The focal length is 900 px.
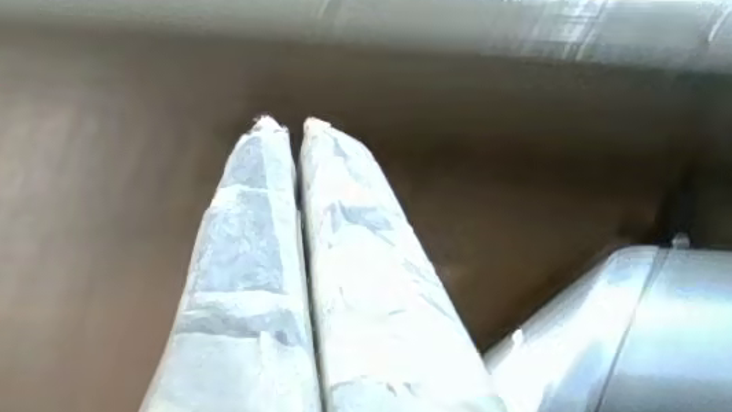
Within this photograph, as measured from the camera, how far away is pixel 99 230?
0.841 meters

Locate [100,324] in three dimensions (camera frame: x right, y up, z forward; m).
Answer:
(-0.257, -0.116, 0.843)

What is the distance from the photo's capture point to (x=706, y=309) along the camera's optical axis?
65.4cm

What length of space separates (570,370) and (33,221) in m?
0.511

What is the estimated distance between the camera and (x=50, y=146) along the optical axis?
84.1 cm

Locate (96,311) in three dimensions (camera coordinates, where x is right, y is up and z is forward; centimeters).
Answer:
(-26.1, -10.2, 83.9)

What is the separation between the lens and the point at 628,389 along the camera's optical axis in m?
0.648

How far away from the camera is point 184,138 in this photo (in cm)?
86.2

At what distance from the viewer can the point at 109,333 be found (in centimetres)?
84.7

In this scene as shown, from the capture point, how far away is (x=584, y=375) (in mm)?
642

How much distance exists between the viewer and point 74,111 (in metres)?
0.850

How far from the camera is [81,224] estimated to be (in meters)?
0.840

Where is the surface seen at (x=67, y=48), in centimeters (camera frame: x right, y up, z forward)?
(-29.0, 15.4, 84.0)
